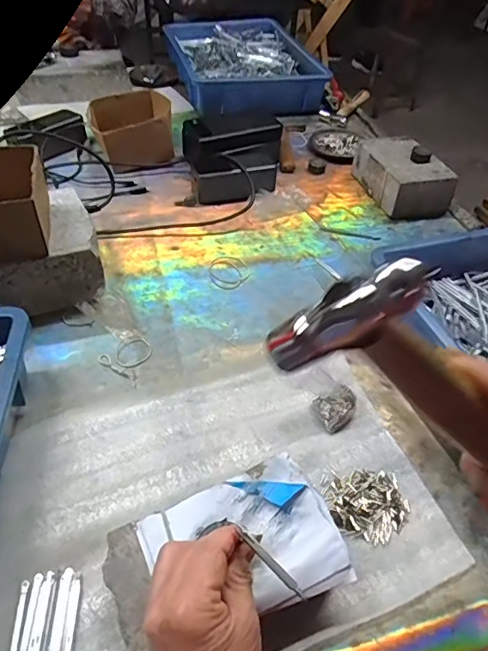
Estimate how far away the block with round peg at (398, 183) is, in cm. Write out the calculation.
Endpoints: (353, 176), (457, 176)
Real size ~ 17.0 cm
Apparent size = 457 - 353 = 104 px
Focal length ~ 490 px
Distance from the camera = focal length * real size / apparent size = 490 * 17.0 / 104 = 80.1 cm
